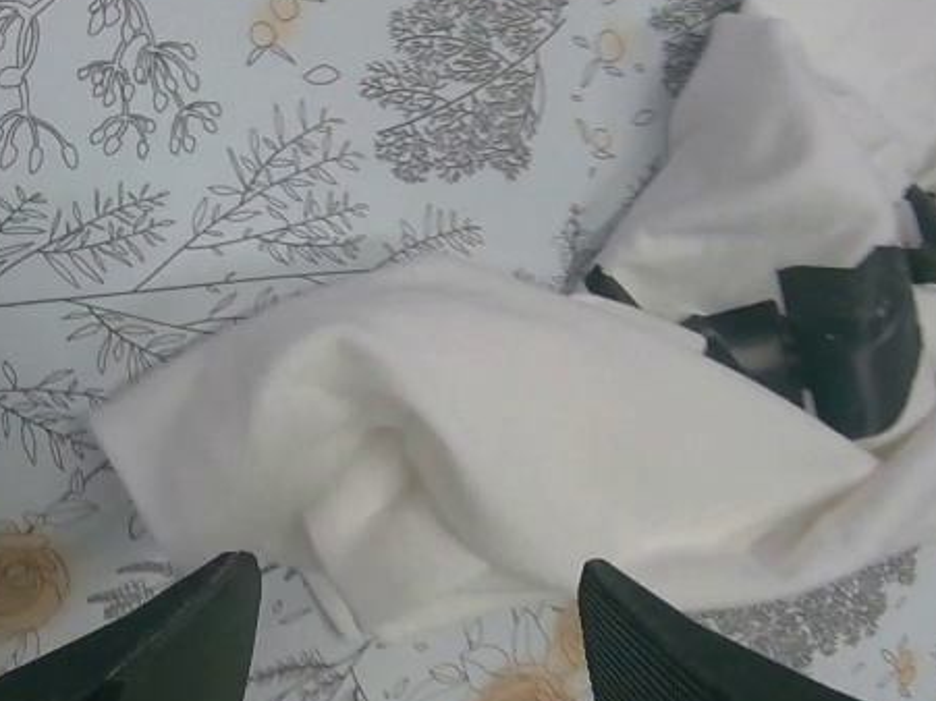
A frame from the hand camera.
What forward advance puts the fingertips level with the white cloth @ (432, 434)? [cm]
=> Roughly 4.1 centimetres.
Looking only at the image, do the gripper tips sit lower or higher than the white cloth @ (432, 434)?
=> In the image, the gripper tips appear lower than the white cloth @ (432, 434).
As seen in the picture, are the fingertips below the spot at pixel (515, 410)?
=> Yes.
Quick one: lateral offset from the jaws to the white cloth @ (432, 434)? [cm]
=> 0.4 centimetres right, more or less.
